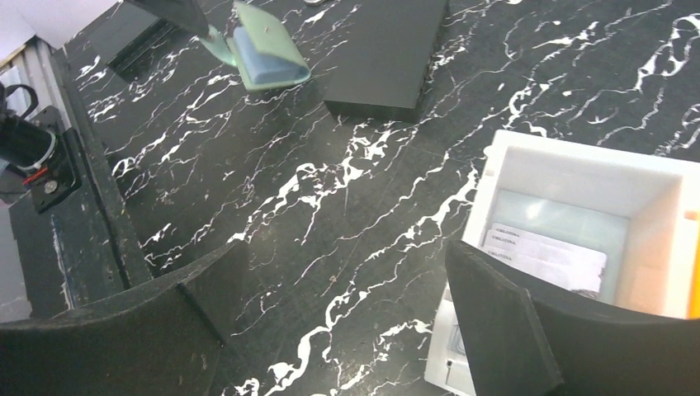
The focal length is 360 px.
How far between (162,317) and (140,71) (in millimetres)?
589

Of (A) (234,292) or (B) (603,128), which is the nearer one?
(A) (234,292)

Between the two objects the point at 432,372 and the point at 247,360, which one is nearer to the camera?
the point at 432,372

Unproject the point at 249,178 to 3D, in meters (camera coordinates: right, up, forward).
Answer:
(-0.114, 0.026, 0.404)

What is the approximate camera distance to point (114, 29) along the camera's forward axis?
57.4cm

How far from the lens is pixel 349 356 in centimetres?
30.0

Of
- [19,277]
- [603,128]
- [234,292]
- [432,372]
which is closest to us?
[234,292]

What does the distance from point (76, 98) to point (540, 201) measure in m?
0.68

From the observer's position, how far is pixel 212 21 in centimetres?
54.5

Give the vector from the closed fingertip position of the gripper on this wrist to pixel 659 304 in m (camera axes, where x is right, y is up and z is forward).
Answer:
(0.178, -0.039, 0.046)

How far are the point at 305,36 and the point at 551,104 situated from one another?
1.016 feet

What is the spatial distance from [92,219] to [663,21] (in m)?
0.67

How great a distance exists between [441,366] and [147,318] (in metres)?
0.21

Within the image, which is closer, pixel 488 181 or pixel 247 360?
pixel 488 181

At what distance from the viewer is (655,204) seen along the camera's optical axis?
23.5cm

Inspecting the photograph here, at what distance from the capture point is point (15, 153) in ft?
1.57

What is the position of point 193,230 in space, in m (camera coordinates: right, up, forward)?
(-0.175, -0.032, 0.398)

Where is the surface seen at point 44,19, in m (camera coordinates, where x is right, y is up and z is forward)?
(-0.568, 0.339, 0.659)

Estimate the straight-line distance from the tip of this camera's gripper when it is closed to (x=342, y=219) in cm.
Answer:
20.2

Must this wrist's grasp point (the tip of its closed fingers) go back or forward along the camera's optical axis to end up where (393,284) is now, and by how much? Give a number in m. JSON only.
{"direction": "forward", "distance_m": 0.164}

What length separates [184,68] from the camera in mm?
517

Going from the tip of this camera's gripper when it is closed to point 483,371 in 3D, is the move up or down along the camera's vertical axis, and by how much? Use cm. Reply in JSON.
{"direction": "down", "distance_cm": 3.5}

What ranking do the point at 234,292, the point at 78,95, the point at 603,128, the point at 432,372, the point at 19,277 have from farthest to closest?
the point at 78,95
the point at 19,277
the point at 603,128
the point at 432,372
the point at 234,292

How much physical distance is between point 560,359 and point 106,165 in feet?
1.86

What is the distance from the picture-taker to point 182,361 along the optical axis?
0.299ft

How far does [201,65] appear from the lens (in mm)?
508

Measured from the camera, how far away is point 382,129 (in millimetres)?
378
